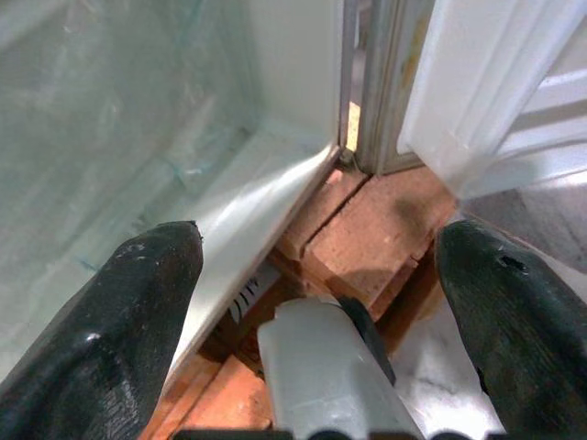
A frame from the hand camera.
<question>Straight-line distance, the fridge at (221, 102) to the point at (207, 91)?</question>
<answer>1.0 in</answer>
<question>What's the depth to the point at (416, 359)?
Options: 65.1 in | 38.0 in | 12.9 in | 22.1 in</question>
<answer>22.1 in</answer>
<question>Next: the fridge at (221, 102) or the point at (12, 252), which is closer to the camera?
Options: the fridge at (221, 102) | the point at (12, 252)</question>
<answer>the point at (12, 252)</answer>
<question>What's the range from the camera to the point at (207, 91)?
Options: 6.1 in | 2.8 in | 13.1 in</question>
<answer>13.1 in</answer>
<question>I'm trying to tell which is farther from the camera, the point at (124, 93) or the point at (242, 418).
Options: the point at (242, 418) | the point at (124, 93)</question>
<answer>the point at (242, 418)</answer>
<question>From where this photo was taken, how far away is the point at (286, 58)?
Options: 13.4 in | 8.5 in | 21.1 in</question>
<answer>13.4 in</answer>
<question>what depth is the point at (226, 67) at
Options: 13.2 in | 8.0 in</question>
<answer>13.2 in</answer>
